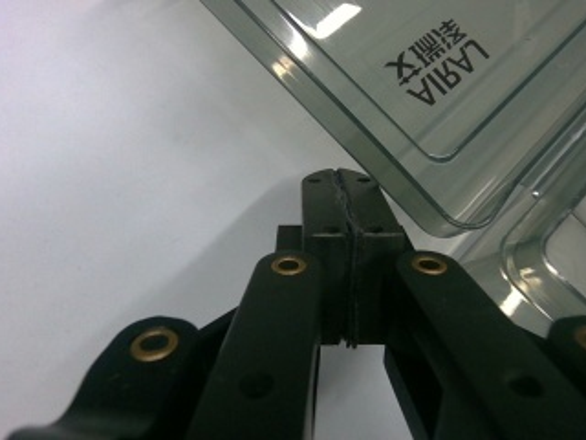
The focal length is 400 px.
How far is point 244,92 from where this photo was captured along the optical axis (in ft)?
0.393

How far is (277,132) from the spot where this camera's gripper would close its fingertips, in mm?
38

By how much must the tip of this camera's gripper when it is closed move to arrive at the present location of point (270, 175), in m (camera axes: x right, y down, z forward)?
(-0.021, -0.019, 0.001)

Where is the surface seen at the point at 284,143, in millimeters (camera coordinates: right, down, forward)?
(-2, -22, 116)

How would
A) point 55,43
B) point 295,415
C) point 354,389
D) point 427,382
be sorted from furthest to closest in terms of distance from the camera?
point 55,43 > point 354,389 > point 427,382 > point 295,415

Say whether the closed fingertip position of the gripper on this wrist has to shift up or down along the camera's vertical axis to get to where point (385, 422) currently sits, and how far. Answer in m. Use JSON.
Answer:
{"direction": "down", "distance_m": 0.044}

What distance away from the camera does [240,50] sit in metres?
0.124

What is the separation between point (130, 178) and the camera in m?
0.109

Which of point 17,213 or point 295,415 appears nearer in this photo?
point 295,415

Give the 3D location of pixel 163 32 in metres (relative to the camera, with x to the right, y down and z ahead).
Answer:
(-0.040, -0.058, 0.124)

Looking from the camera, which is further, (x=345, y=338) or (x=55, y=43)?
(x=55, y=43)

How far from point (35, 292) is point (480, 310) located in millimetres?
100

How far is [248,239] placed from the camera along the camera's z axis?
107 mm

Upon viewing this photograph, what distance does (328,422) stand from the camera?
96 mm

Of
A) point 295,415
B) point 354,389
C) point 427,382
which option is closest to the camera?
point 295,415

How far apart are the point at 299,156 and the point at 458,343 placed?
0.238 ft

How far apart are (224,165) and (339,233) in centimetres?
4.6

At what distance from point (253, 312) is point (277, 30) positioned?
0.315 ft

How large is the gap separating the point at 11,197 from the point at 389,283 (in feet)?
0.321

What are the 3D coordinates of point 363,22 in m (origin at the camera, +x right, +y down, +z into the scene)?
(0.023, -0.064, 0.128)

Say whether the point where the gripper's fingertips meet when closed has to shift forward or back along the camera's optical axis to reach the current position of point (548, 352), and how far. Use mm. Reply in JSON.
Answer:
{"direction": "back", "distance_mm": 52}

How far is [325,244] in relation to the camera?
82 mm

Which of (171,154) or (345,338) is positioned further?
(171,154)

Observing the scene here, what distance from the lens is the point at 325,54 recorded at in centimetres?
12.3

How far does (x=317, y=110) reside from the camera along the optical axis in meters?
0.120

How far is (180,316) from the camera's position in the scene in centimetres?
10.0

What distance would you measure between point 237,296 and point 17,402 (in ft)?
0.178
